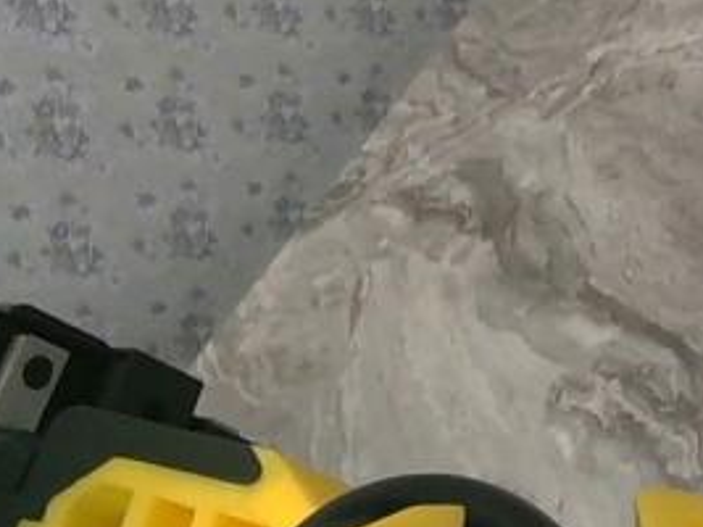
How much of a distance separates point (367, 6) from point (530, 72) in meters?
0.190

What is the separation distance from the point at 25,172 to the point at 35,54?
0.267 feet

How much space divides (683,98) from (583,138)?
7.0 cm

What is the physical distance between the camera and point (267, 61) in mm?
817

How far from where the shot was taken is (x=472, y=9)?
32.00 inches

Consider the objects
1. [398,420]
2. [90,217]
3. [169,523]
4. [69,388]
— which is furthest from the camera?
[90,217]

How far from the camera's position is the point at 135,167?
2.582 ft

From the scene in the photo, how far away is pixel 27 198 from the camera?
754 millimetres

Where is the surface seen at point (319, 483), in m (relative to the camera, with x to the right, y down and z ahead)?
(-0.004, 0.033, 0.163)

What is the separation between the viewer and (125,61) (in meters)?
0.761

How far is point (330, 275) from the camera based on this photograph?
73.2cm

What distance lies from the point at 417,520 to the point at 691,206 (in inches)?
19.76

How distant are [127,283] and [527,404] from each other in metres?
0.369

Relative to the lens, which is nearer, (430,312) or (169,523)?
(169,523)

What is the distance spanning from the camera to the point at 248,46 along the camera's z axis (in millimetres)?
805

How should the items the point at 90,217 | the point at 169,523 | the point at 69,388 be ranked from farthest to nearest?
1. the point at 90,217
2. the point at 69,388
3. the point at 169,523

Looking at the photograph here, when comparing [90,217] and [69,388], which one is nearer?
[69,388]

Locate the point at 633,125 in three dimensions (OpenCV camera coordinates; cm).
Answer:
(17.4, -8.5, 61.9)

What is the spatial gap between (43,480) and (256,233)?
2.219ft

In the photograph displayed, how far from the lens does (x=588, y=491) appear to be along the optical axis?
1.644ft

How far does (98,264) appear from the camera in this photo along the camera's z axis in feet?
2.609

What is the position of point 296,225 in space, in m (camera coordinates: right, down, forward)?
(-0.043, -0.033, 0.874)
